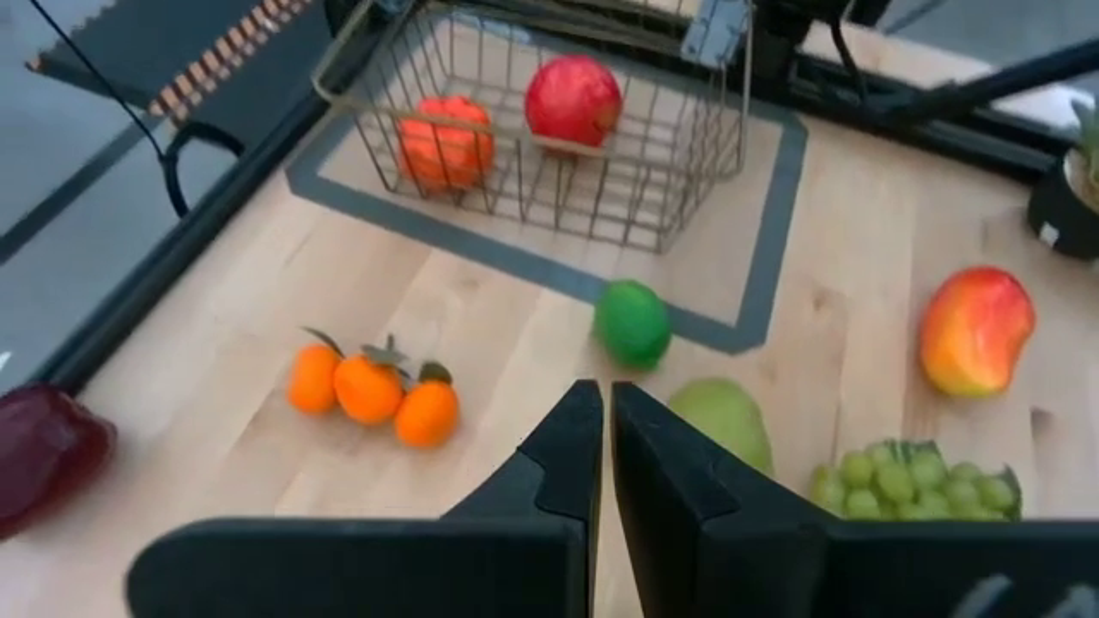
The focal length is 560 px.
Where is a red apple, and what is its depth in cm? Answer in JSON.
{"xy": [574, 95], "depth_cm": 45.1}
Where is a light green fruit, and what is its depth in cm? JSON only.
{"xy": [711, 402], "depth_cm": 32.4}
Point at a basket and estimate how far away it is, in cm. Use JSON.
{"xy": [620, 191], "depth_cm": 48.6}
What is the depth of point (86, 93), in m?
1.674
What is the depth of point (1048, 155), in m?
0.531
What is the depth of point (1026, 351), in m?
0.437
